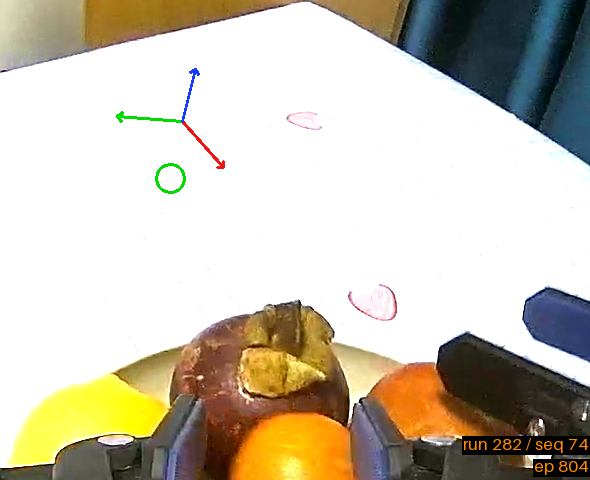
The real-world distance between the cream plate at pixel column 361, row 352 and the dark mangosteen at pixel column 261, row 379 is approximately 6.9 cm.
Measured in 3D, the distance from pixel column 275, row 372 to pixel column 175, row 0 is 47.7 cm.
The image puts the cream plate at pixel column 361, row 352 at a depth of 24.2 cm.
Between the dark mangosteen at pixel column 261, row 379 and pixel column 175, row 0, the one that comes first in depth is the dark mangosteen at pixel column 261, row 379.
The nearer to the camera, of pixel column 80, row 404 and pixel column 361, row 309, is pixel column 80, row 404.
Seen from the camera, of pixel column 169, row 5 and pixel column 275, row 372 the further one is pixel column 169, row 5.
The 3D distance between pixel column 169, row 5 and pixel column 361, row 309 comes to 40.3 cm.
